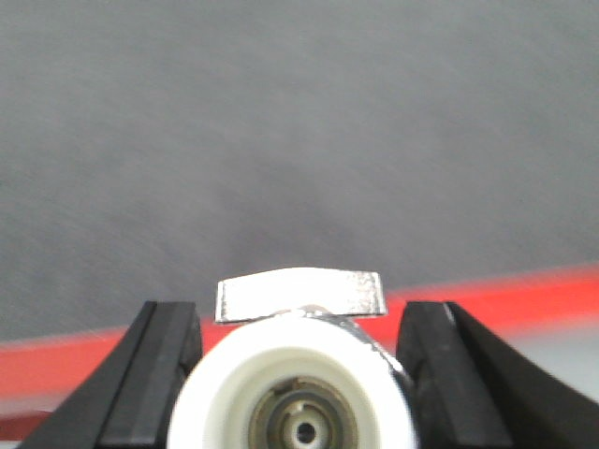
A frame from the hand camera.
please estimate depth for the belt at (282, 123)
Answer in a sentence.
The belt at (282, 123) has a depth from the camera of 45.6 cm.
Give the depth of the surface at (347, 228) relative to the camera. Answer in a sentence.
Relative to the camera, the surface at (347, 228) sits at a depth of 37.8 cm.
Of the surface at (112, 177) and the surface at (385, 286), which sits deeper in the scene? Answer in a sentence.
Comparing how far the surface at (112, 177) and the surface at (385, 286) are from the camera, the farther is the surface at (112, 177).
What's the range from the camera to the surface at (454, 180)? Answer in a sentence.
Measured from the camera, the surface at (454, 180) is 41.3 cm away.
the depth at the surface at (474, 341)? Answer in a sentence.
The camera sees the surface at (474, 341) at a depth of 9.1 cm.
